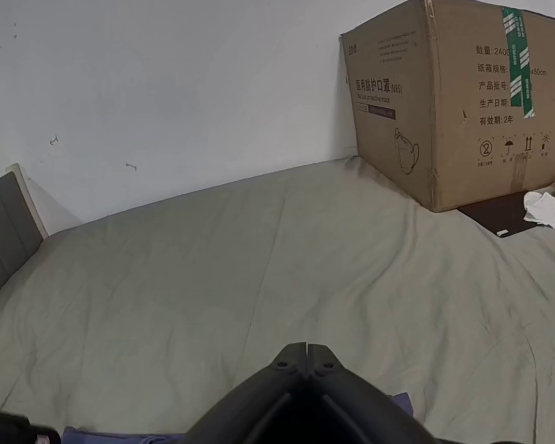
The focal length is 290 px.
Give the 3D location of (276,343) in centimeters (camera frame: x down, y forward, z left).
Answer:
(17.2, 39.6, 0.3)

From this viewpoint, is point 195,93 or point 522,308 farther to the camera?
point 195,93

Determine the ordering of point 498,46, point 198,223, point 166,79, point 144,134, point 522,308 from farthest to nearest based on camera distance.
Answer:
point 144,134, point 166,79, point 198,223, point 498,46, point 522,308

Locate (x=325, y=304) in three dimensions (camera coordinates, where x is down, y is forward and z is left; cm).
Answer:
(13.0, 44.7, -7.4)

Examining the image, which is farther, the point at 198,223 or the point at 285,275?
the point at 198,223

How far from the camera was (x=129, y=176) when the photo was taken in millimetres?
1131

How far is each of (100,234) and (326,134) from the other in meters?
0.950

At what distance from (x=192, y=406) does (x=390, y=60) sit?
0.838 m

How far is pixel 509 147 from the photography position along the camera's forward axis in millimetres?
562

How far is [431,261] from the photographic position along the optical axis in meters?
0.476

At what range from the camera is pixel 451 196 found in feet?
2.013

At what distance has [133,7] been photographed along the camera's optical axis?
2.769 ft

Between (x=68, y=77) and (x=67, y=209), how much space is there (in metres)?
0.581

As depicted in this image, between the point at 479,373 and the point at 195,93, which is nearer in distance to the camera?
the point at 479,373

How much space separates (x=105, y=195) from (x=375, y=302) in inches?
46.33

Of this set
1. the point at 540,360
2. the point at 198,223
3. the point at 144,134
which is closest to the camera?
the point at 540,360

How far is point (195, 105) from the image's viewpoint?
1.047 metres

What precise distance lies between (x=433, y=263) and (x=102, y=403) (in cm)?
58.5

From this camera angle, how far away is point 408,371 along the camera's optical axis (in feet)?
1.001

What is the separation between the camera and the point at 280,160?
1.173 m

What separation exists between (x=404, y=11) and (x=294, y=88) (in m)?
0.595

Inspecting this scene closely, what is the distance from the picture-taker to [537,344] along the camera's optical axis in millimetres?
263

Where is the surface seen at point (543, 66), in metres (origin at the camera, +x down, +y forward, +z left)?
(-0.401, 0.466, -0.659)
